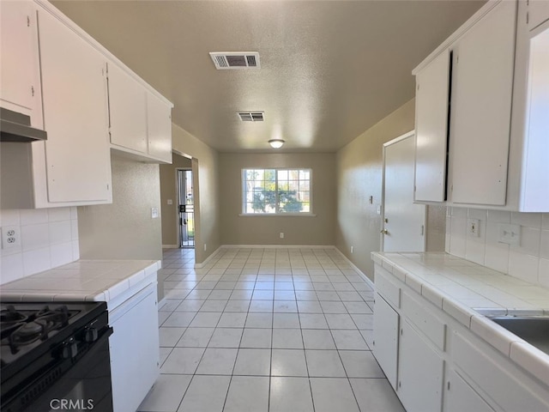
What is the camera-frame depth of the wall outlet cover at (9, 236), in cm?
137.5
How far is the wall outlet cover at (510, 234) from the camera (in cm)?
146.3
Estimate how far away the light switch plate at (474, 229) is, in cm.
175.8
